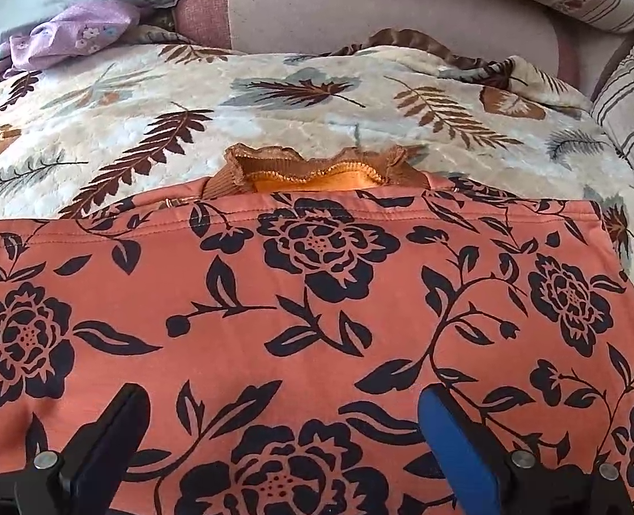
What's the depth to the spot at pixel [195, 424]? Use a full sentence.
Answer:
In camera coordinates, the spot at pixel [195, 424] has a depth of 119mm.
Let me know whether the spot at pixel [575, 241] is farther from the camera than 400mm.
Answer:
No.
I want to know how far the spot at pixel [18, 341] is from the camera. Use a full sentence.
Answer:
The spot at pixel [18, 341] is at a depth of 123mm.
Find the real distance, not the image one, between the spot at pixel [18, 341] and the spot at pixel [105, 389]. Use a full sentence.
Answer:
The straight-line distance between the spot at pixel [18, 341] and the spot at pixel [105, 389] is 63mm.
